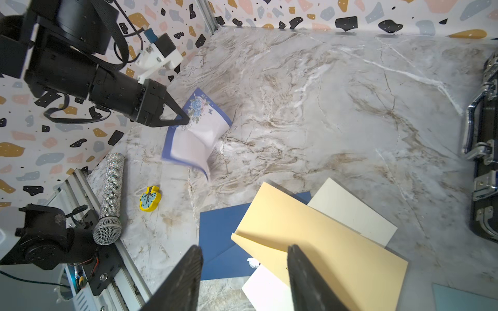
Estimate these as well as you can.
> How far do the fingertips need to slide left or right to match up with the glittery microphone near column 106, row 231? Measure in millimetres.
Left: 296mm.
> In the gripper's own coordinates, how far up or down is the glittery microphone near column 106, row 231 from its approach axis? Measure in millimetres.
Down: 213mm.
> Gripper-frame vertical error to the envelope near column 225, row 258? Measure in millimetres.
Down: 196mm.
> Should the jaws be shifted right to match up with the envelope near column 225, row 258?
No.
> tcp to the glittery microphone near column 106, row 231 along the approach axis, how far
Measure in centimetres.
20cm.
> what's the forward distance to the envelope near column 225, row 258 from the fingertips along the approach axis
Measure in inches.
5in.
